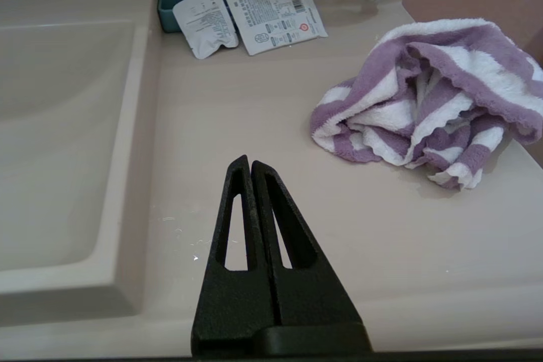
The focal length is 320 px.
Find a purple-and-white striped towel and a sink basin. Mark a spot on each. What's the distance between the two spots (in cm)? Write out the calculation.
Purple-and-white striped towel: at (448, 87), depth: about 27.0 cm
Sink basin: at (28, 99), depth: about 40.8 cm
Gap across the image: about 45.2 cm
Depth gap = 40.8 - 27.0 = 13.8 cm
Distance = sqrt(gap across the image^2 + depth gap^2) = sqrt(45.2^2 + 13.8^2) = 47.3 cm
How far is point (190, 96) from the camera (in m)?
0.361
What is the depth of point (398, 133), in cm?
29.4
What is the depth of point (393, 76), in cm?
28.2
